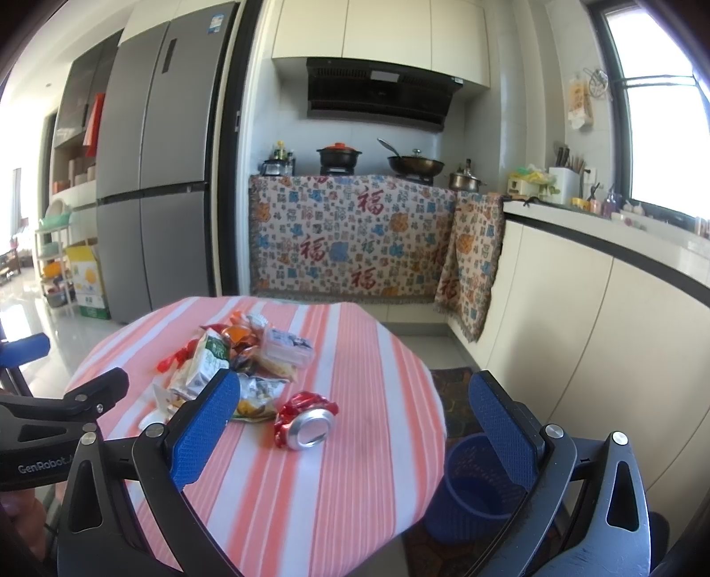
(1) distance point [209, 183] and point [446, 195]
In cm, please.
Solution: 108 centimetres
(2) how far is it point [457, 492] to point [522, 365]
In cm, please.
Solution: 46 centimetres
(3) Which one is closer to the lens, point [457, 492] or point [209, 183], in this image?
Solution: point [457, 492]
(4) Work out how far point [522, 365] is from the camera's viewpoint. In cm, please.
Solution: 76 centimetres
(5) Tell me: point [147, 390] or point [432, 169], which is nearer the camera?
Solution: point [147, 390]
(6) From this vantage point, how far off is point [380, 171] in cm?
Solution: 166 centimetres
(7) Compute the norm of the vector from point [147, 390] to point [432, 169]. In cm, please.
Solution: 148 centimetres
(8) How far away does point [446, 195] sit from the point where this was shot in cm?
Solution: 115 centimetres
